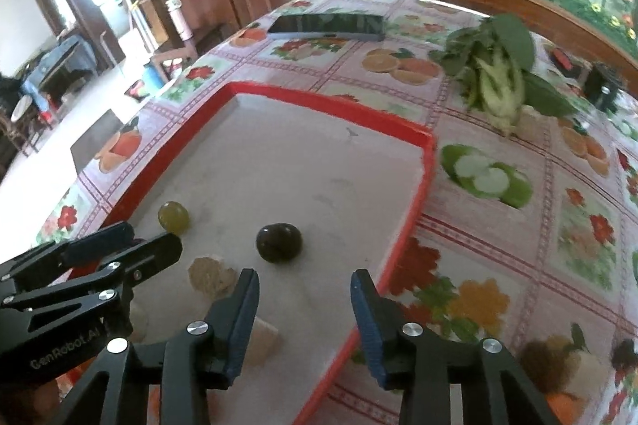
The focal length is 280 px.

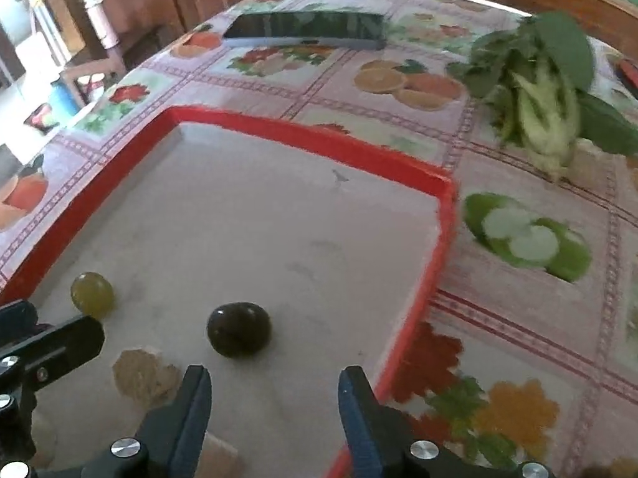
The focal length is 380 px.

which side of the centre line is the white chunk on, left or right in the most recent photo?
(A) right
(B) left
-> B
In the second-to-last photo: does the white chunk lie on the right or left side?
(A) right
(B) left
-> B
